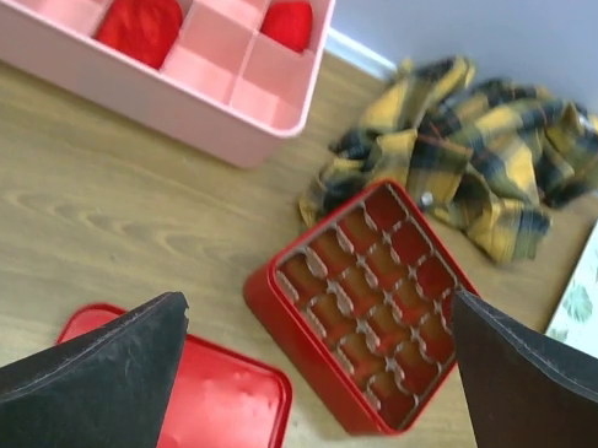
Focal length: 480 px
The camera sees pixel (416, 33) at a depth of 61.7 cm.
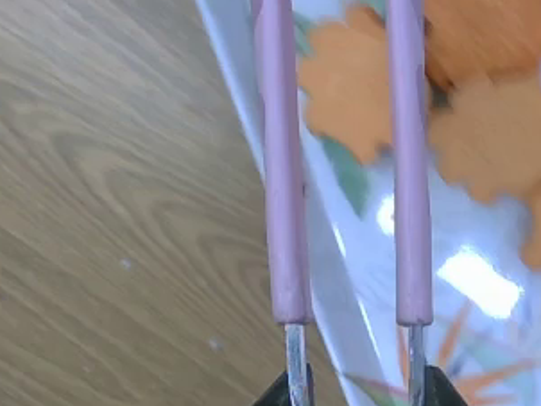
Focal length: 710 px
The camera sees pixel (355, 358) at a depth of 24.0 cm.
